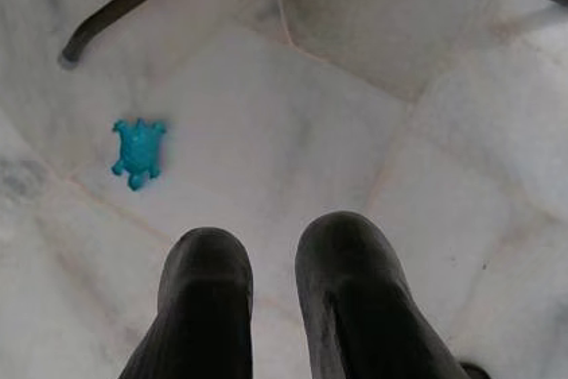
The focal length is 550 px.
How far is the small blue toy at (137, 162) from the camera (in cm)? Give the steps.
Actual size ≈ 9.3 cm
Endpoints: (137, 191), (139, 118)
Size in pixels = √((139 - 137)² + (191 - 118)²) = 73 px
Depth = focal length · actual size / size in pixels = 550 · 9.3 / 73 = 70.1 cm
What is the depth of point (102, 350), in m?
0.728
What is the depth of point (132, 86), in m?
0.724
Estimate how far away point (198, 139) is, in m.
0.699
